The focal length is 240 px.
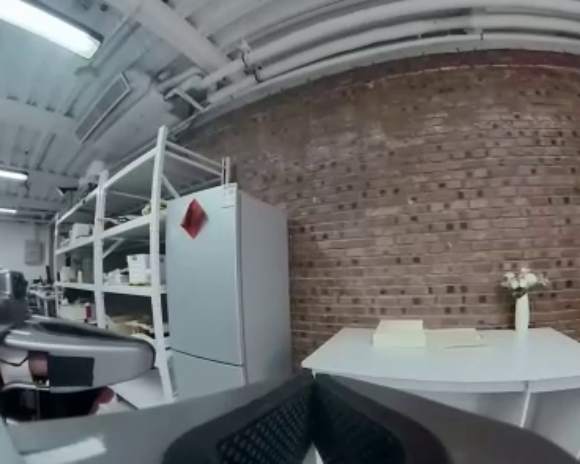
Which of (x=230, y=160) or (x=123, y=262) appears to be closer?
(x=230, y=160)

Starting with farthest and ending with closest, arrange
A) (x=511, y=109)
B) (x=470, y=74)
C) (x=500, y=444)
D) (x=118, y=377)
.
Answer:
(x=470, y=74) > (x=511, y=109) > (x=118, y=377) > (x=500, y=444)

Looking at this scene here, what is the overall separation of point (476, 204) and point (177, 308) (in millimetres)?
1752

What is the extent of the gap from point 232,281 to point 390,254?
885 mm

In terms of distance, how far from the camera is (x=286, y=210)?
166.6 cm

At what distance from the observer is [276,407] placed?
0.070 metres

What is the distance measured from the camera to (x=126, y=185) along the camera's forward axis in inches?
71.98

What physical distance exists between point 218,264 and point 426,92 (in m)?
1.623

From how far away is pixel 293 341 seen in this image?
1.514 m

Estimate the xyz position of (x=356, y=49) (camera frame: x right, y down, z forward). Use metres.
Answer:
(0.414, -1.233, 1.383)

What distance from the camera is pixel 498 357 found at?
0.646m

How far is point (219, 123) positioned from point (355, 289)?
73.24 inches

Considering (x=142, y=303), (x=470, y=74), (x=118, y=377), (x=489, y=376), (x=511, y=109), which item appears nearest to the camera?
(x=118, y=377)

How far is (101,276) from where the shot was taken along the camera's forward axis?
1723mm

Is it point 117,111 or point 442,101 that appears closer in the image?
point 442,101

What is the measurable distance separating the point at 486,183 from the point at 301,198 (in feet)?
3.759

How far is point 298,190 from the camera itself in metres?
1.642

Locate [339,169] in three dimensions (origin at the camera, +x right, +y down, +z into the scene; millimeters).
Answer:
(317, -410, 1521)

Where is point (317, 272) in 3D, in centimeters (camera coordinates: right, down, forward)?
(17.6, 25.7, 150.2)

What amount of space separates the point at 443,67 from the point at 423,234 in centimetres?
117.3

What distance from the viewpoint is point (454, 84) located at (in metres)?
1.231

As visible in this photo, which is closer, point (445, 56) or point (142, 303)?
point (445, 56)

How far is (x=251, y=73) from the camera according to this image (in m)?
1.648
